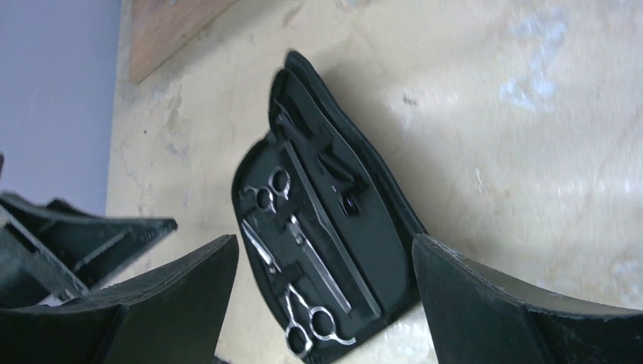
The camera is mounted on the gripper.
Query: How far is the surface at (450, 70) from me, looking through this camera?
(A) 36.1 centimetres
(B) 58.1 centimetres
(C) 22.5 centimetres
(D) 93.3 centimetres
Result: C
Query: Which is more close to camera, the surface at (177, 43) or the surface at (56, 293)?
(A) the surface at (177, 43)
(B) the surface at (56, 293)
Result: B
Query: Please identify which of the surface at (514, 98) and the surface at (91, 54) is nearest the camera.
(A) the surface at (514, 98)
(B) the surface at (91, 54)
Result: A
Query: Find the distance between the surface at (464, 36) and the surface at (56, 293).
(A) 35.2 centimetres
(B) 16.7 centimetres
Result: A
